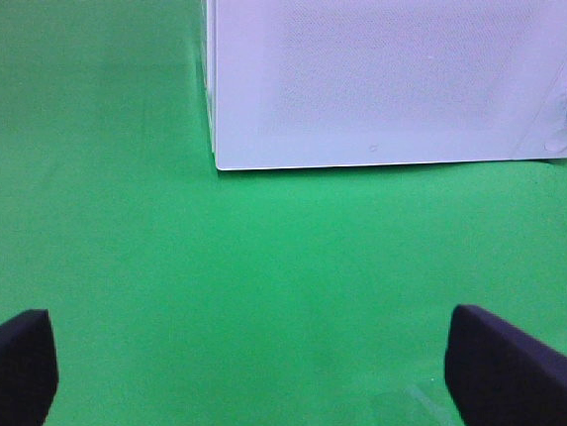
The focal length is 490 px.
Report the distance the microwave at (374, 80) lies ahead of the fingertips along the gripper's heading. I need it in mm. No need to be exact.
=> 368 mm
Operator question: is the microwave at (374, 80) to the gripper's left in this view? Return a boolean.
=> False
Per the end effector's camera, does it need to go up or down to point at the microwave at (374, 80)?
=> Up
